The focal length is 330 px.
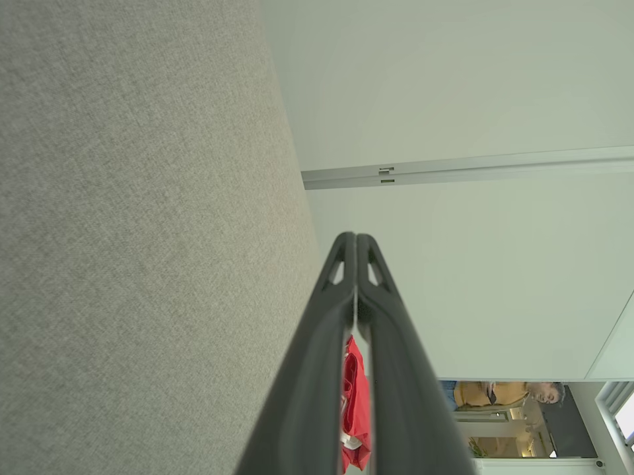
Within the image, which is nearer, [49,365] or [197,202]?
[49,365]

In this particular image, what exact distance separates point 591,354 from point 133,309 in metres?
1.521

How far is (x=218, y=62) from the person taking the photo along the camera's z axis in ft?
0.800

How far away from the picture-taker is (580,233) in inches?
31.81

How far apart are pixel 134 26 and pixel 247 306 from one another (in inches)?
8.05

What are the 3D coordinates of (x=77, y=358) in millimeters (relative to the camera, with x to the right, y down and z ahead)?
(-105, 53, 146)

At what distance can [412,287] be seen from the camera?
39.81 inches

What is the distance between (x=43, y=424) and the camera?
135 millimetres

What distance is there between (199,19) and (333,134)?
0.531 metres

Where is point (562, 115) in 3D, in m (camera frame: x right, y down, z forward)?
(0.524, -0.261, 0.630)

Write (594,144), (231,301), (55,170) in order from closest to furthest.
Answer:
(55,170)
(231,301)
(594,144)

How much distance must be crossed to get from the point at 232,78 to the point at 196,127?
0.243ft

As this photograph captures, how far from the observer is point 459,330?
1.111m

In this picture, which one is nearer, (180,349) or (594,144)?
(180,349)

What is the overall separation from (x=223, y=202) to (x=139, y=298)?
0.095 m

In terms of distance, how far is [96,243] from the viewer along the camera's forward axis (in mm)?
152

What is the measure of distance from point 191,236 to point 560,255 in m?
1.018

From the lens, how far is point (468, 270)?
0.937 m

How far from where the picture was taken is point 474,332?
43.54 inches

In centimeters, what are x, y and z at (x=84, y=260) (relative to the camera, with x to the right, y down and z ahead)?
(-10.2, 1.0, 14.7)

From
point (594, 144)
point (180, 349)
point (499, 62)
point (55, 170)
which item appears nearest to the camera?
point (55, 170)

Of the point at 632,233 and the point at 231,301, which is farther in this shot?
the point at 632,233

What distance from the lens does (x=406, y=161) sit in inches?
29.41
